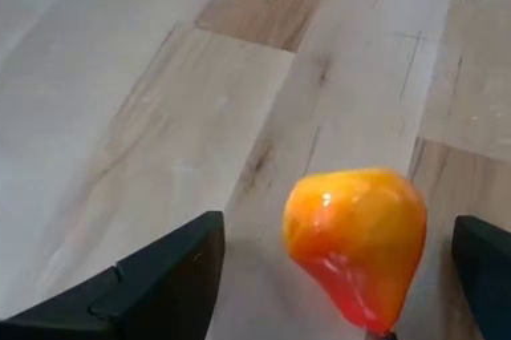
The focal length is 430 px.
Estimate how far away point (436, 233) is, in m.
0.113
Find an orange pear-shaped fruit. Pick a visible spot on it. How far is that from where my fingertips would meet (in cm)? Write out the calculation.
Where the fingertips would meet: pixel (341, 242), depth ≈ 11.0 cm
Orange pear-shaped fruit: pixel (356, 209), depth ≈ 8.6 cm
Forward = object depth - fingertip depth = 8.6 - 11.0 = -2.4 cm
Right of the fingertips ≈ 0.1 cm
Down from the fingertips ≈ -1.1 cm
Straight-line distance = sqrt(forward^2 + right^2 + down^2) = sqrt((-2.4)^2 + 0.1^2 + (-1.1)^2) = 2.6 cm
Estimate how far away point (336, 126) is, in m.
0.128
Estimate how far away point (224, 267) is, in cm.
10.7
